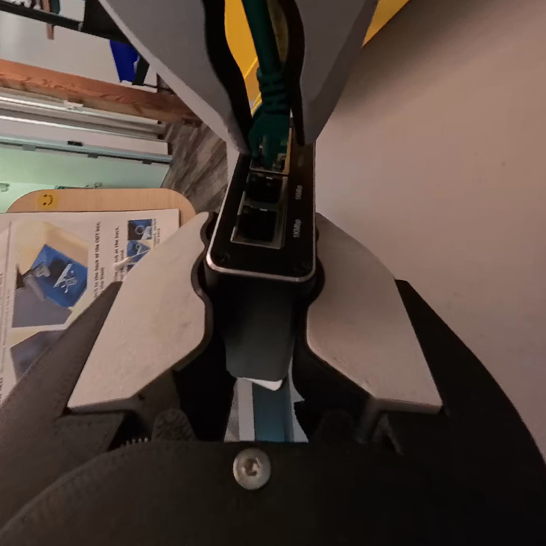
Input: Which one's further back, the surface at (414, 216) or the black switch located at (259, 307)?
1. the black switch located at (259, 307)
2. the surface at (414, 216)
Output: 2. the surface at (414, 216)
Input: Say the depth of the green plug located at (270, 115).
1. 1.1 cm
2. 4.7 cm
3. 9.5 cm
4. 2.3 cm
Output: 3. 9.5 cm
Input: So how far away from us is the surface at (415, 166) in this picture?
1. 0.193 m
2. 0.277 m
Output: 2. 0.277 m
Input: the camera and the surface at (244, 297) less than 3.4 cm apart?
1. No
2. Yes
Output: 1. No
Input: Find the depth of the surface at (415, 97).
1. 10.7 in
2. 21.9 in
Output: 1. 10.7 in
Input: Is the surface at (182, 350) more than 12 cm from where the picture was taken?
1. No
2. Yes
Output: 1. No
